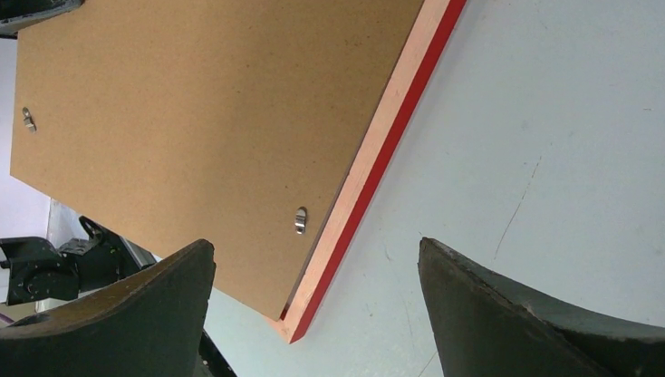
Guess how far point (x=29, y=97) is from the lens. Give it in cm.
Close to 33.5 cm.

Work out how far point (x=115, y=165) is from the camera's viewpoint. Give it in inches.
About 13.2 in.

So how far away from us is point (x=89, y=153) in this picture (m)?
Around 0.338 m.

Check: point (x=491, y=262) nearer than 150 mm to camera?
no

